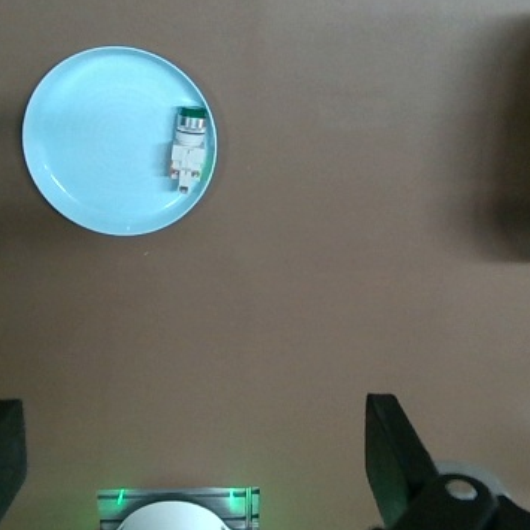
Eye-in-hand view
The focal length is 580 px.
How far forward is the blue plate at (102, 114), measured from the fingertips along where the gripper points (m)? About 0.404 m along the axis.
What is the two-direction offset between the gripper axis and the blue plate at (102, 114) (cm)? Shift 11.8 cm to the left and 10.1 cm up.
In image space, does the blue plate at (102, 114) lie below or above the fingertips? The blue plate at (102, 114) appears above the fingertips in the image.
